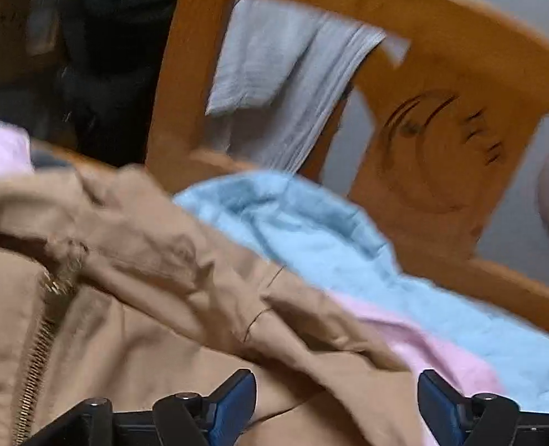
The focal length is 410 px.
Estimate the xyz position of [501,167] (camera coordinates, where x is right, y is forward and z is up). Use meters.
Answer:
(0.176, 0.291, 0.049)

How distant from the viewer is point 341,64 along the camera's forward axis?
0.670m

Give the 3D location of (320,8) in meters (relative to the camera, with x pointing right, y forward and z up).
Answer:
(0.029, 0.284, 0.164)

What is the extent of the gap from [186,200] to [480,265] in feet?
0.847

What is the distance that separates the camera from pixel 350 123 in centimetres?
71.6

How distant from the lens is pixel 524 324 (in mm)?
308

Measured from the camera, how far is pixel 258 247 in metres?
0.322

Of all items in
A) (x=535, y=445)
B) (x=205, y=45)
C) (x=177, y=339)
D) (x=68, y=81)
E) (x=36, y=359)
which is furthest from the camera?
(x=68, y=81)

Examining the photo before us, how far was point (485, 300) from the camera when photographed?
12.90 inches

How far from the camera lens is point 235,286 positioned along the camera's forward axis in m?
0.183

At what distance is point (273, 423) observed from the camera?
162 millimetres

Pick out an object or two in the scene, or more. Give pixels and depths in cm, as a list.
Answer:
- brass zipper [39, 356]: 13.4 cm
- glossy wooden headboard [443, 79]: 28.1 cm
- fuzzy blue blanket [388, 295]: 29.0 cm

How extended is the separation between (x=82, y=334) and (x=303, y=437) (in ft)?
0.327

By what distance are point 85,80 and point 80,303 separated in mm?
618

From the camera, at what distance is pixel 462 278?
0.330 m

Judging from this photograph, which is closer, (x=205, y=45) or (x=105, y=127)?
(x=205, y=45)

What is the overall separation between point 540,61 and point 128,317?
313mm

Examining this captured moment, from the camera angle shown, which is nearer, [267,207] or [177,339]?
[177,339]
